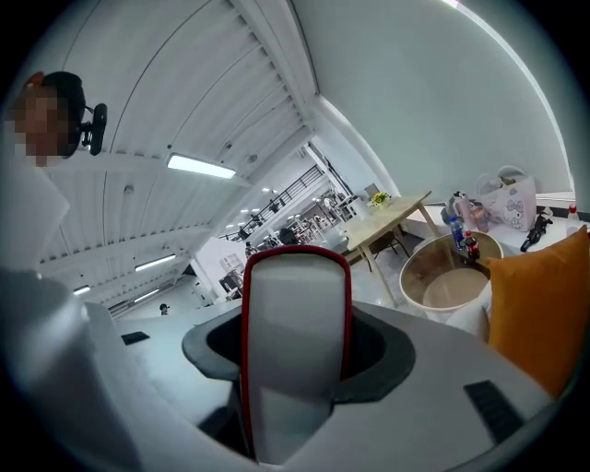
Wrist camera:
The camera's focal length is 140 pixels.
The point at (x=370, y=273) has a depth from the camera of 181.2 cm.
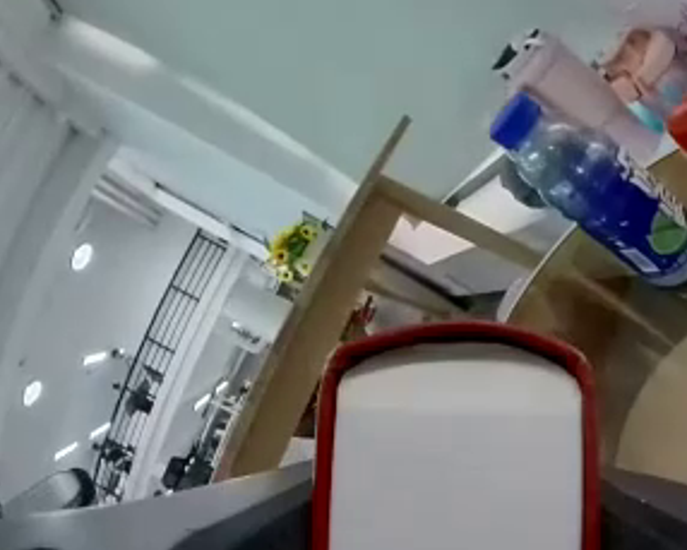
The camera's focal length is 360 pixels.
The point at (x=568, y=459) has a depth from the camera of 5.9 cm.
